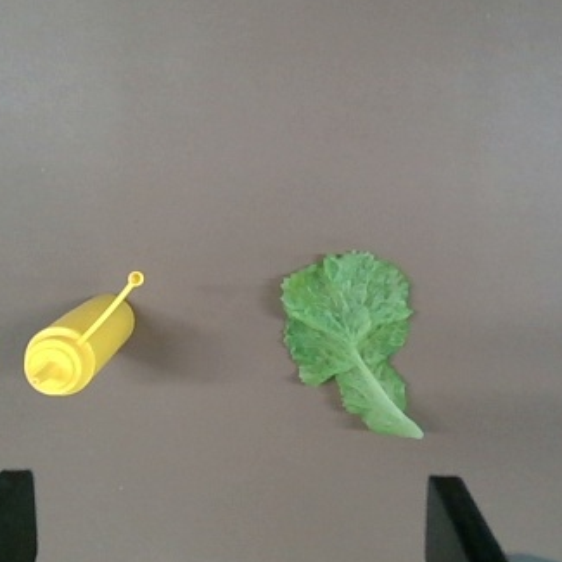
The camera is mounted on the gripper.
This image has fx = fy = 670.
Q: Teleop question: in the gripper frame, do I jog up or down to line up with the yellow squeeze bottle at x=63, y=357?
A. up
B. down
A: B
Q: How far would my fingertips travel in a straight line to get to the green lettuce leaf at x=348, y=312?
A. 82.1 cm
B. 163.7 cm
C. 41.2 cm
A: C
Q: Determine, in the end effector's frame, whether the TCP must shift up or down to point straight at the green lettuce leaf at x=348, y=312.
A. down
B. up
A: A
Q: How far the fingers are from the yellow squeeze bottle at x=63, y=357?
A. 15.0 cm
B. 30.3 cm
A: B
